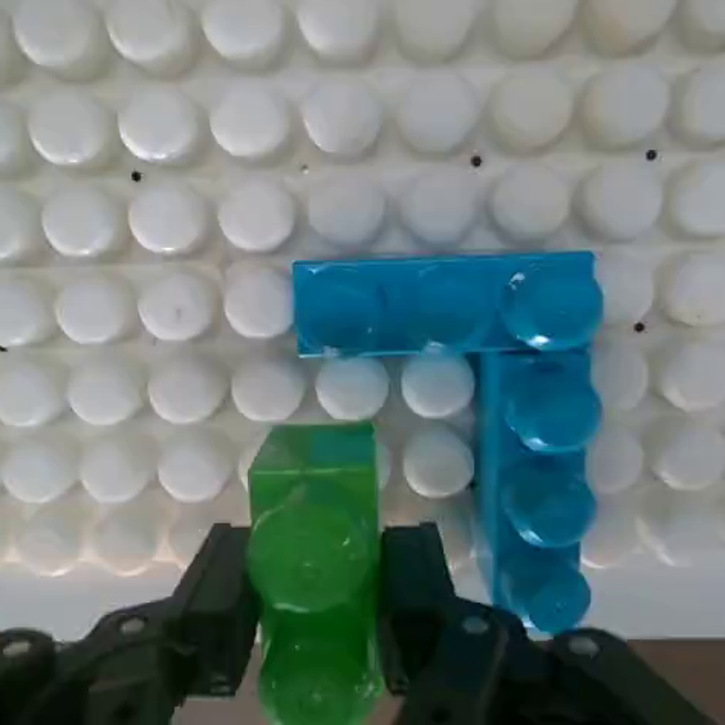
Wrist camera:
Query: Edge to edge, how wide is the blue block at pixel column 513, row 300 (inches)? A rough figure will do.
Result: 1 inch
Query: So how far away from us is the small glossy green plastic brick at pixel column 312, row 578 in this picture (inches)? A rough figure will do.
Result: 5 inches
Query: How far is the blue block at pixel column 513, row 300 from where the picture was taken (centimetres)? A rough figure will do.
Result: 18 centimetres
